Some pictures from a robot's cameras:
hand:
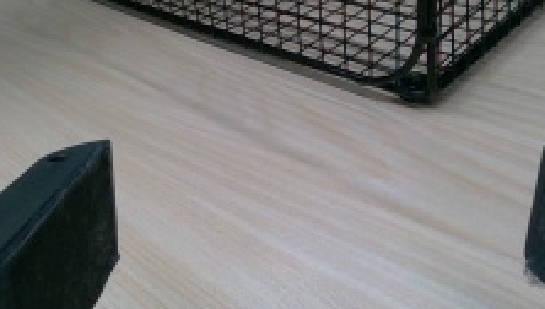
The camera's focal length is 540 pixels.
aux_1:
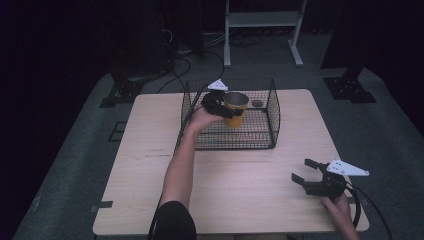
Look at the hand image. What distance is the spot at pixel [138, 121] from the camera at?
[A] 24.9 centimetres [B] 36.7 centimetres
A
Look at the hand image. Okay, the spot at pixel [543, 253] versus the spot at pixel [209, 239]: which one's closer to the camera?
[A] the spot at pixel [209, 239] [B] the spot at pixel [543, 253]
B
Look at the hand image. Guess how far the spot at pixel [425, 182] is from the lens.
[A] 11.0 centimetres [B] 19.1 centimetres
B
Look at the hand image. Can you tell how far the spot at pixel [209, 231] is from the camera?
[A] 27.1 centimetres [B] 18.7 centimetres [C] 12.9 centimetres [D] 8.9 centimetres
B
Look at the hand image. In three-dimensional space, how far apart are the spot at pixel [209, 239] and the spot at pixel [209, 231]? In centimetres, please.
0.3 centimetres.
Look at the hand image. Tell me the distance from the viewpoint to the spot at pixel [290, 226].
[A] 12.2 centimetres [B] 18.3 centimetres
B
